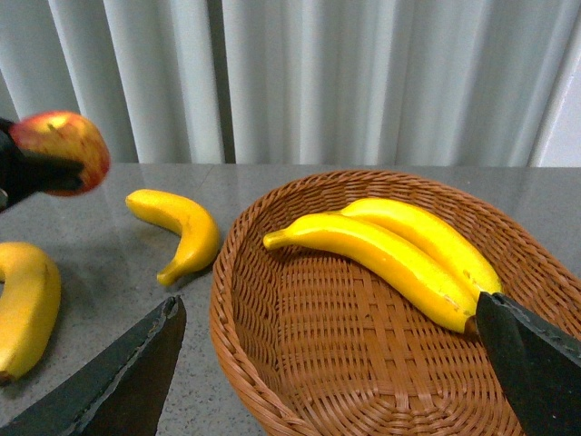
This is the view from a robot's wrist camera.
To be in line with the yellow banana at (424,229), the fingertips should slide 12 cm right.
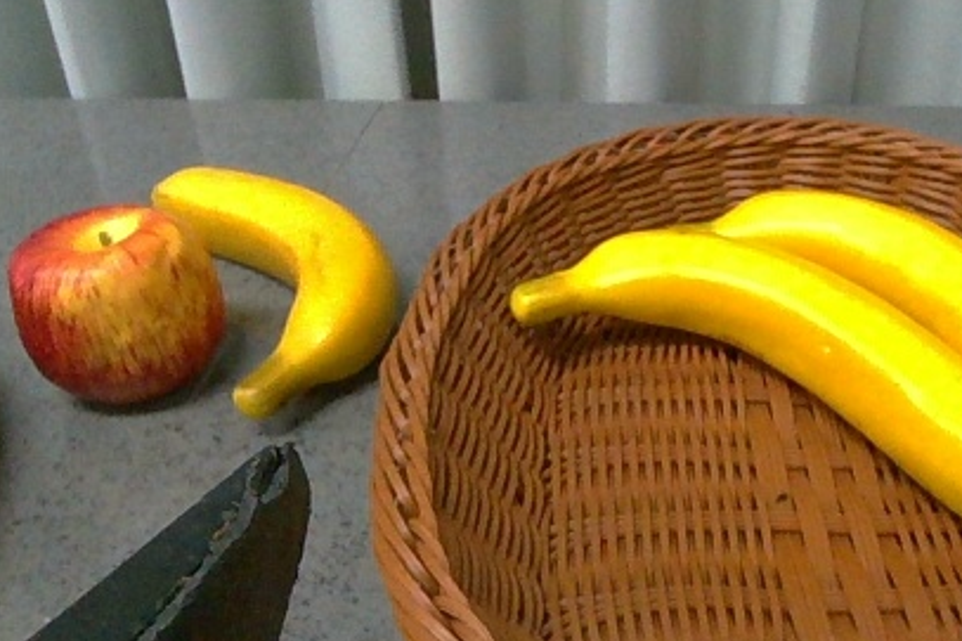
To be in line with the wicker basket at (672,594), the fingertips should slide 2 cm right.
